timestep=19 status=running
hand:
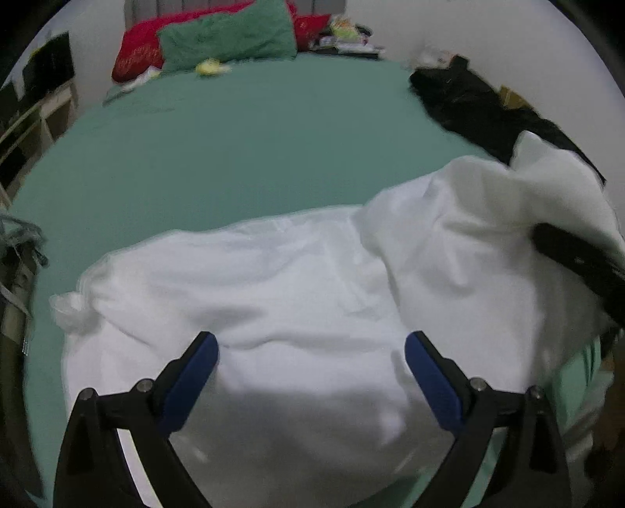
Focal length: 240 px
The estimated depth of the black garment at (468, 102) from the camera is 35.5 cm.
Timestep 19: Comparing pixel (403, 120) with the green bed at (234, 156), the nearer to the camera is the green bed at (234, 156).
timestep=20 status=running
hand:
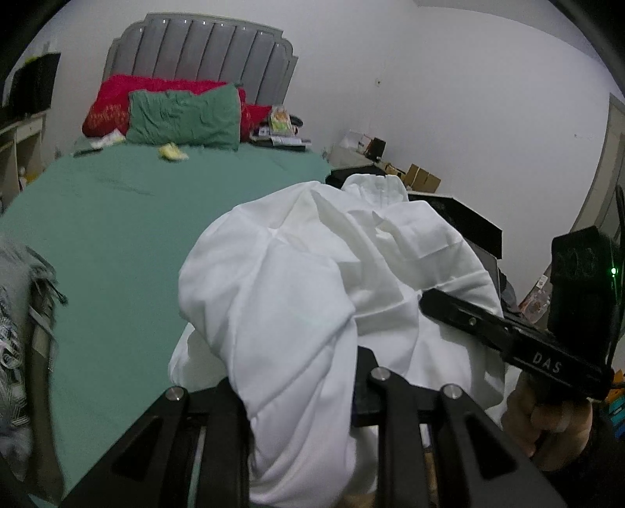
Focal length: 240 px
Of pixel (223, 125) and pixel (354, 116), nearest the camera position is pixel (223, 125).
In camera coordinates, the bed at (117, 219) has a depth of 42.4 cm.
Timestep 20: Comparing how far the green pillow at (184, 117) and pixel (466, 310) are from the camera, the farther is the green pillow at (184, 117).
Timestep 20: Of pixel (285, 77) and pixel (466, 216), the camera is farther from pixel (285, 77).
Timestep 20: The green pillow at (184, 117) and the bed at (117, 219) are 80.7 cm apart.
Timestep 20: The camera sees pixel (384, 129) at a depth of 230.4 cm.
